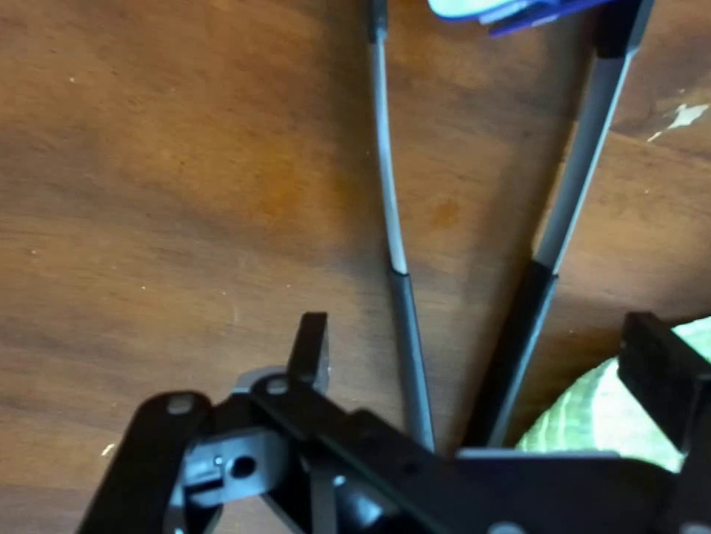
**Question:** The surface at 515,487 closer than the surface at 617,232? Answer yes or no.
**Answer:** Yes.

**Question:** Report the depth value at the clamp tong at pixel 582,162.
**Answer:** ~19.3cm.

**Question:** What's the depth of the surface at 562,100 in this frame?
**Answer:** ~19.1cm.

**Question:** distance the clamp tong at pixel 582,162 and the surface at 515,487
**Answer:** ~14.2cm.

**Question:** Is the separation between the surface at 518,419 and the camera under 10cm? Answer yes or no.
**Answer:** No.

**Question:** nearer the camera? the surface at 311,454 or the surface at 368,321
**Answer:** The surface at 311,454.

